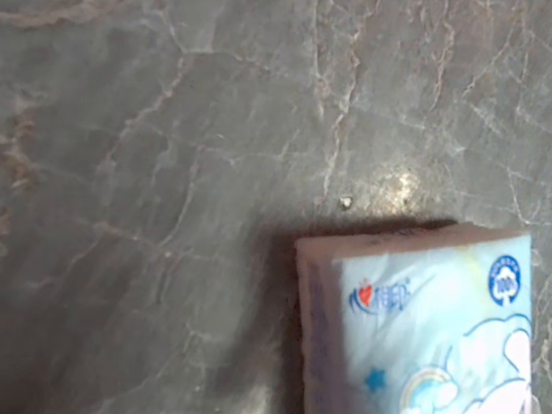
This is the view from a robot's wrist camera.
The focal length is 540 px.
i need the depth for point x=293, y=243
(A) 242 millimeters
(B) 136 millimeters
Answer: B
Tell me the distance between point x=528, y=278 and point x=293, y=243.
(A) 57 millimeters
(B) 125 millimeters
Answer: A
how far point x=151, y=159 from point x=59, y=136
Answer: 19 millimeters
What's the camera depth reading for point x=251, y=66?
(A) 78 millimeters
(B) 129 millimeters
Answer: B
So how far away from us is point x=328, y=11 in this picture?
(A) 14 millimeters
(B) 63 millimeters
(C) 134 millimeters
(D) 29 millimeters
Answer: C
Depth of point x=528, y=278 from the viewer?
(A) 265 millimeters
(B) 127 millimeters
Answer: B
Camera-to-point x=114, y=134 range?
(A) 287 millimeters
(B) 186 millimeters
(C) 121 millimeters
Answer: C
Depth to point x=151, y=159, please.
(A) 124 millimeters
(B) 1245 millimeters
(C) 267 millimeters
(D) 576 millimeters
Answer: A
